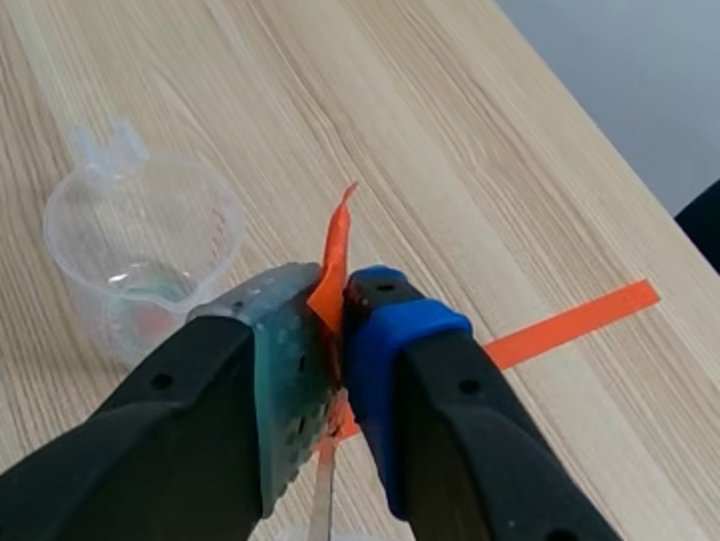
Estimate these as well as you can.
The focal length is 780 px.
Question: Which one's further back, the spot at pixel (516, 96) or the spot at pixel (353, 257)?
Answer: the spot at pixel (516, 96)

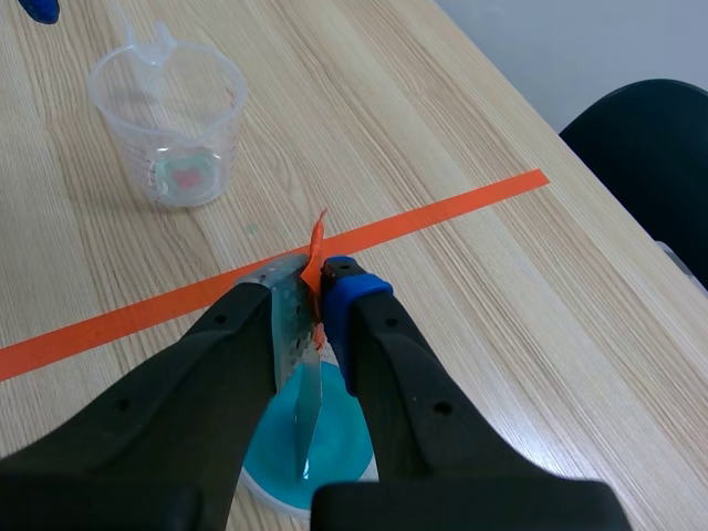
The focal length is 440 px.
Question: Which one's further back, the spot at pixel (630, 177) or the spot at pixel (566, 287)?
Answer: the spot at pixel (630, 177)

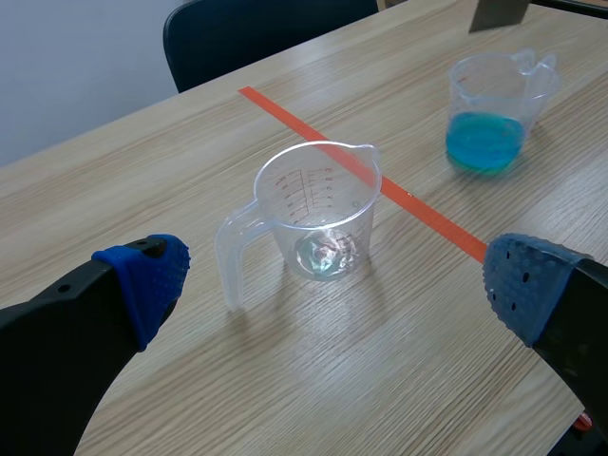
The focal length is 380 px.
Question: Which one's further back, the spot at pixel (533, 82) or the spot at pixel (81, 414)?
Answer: the spot at pixel (533, 82)

